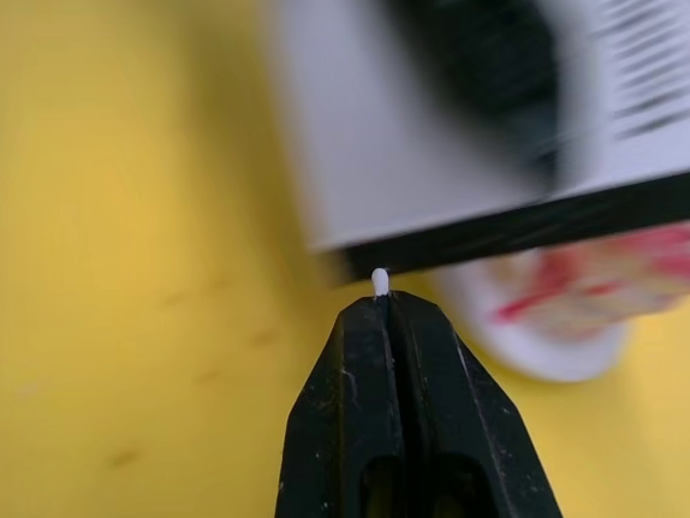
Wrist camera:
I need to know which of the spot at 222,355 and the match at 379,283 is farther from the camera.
spot at 222,355
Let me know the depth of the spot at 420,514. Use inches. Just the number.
2.5
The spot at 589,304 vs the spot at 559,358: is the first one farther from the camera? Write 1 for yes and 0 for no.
0
